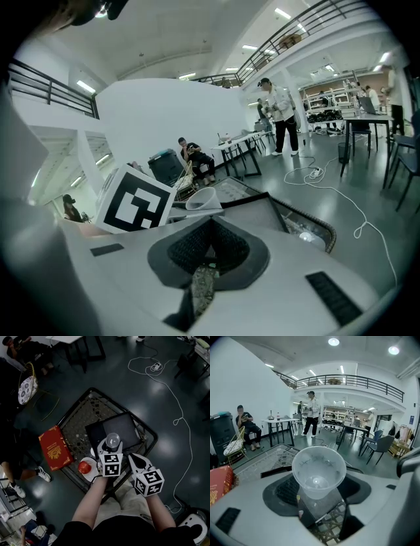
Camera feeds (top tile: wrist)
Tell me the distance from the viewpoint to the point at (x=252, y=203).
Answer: The camera sees the point at (x=252, y=203) at a depth of 0.36 meters.
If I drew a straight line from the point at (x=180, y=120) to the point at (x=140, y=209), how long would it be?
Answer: The actual distance between the point at (x=180, y=120) and the point at (x=140, y=209) is close to 2.71 meters.
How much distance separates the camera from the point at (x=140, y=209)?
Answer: The z-distance from the camera to the point at (x=140, y=209) is 0.08 meters.
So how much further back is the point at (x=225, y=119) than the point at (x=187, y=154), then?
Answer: Behind the point at (x=187, y=154), at a greater camera distance, sits the point at (x=225, y=119), by 0.39 meters.
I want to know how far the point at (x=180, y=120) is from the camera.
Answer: The z-distance from the camera to the point at (x=180, y=120) is 2.36 meters.
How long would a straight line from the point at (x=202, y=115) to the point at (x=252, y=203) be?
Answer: The actual distance between the point at (x=202, y=115) and the point at (x=252, y=203) is close to 2.71 meters.
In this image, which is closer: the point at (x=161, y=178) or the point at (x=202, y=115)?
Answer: Comparing how far the point at (x=161, y=178) and the point at (x=202, y=115) are from the camera, the nearer is the point at (x=161, y=178).
